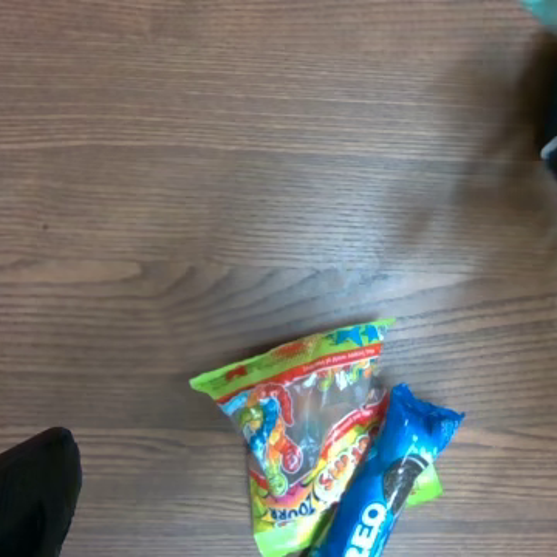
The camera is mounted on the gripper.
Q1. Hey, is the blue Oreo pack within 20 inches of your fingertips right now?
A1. yes

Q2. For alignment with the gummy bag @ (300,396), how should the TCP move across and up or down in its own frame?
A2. It's 0.9 inches to the left and 5.5 inches down.

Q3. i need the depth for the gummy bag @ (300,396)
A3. That's 12.9 inches.

